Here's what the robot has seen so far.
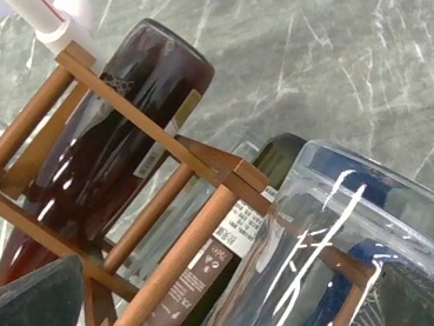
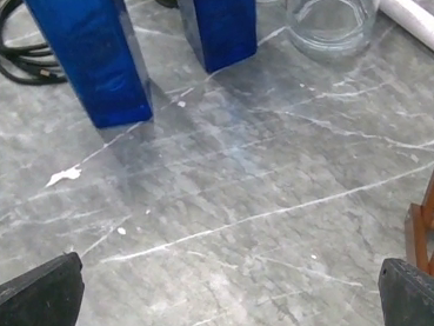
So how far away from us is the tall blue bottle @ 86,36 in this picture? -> Maybe 16.3 inches.
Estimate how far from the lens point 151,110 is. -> 20.2 inches from the camera.
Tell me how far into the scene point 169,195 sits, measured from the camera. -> Roughly 18.7 inches.
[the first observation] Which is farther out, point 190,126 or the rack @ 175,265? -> Point 190,126 is the more distant one.
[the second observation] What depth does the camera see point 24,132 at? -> 20.6 inches or so.
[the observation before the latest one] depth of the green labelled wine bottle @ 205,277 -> It's roughly 12.0 inches from the lens.
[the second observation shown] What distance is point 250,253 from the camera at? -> 17.3 inches or so.
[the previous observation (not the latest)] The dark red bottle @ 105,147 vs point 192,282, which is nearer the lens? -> Pretty sure it's point 192,282.
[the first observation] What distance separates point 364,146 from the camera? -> Estimated at 19.5 inches.
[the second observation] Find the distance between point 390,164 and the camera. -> Maybe 18.4 inches.
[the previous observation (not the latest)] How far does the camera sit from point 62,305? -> Approximately 5.2 inches.
